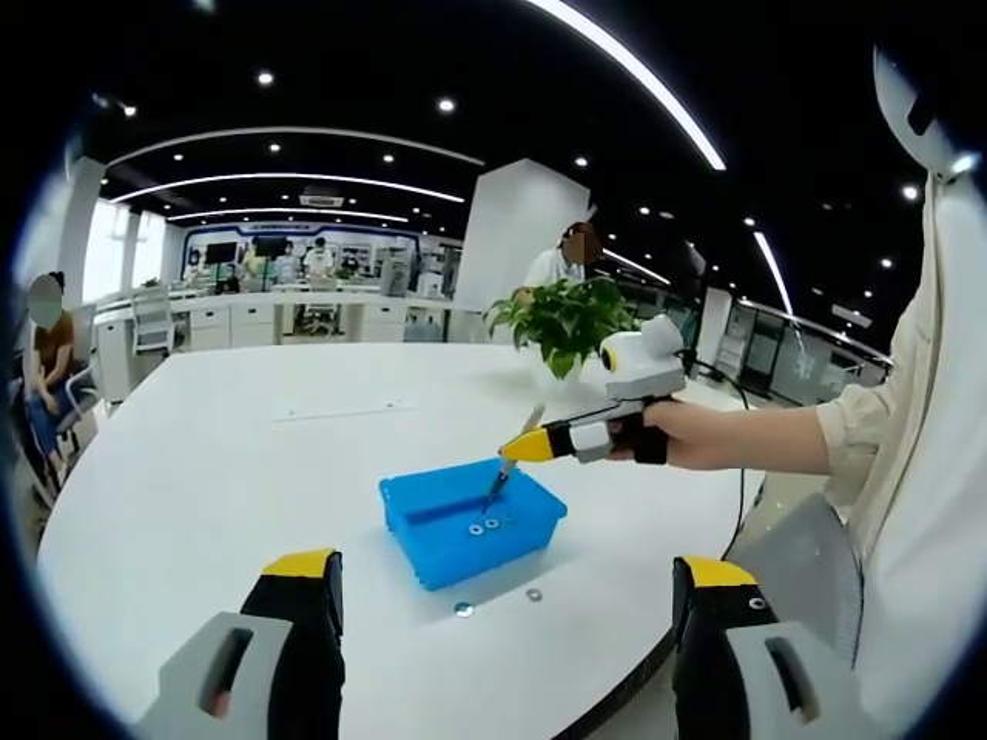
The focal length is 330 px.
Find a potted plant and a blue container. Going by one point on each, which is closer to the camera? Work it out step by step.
Potted plant: pixel (563, 316), depth ≈ 73.8 cm
Blue container: pixel (434, 507), depth ≈ 35.3 cm
Compare the depths: 35.3 < 73.8
Closer: blue container
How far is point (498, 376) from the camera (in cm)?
93.5
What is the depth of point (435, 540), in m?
0.311
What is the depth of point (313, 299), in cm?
233.3
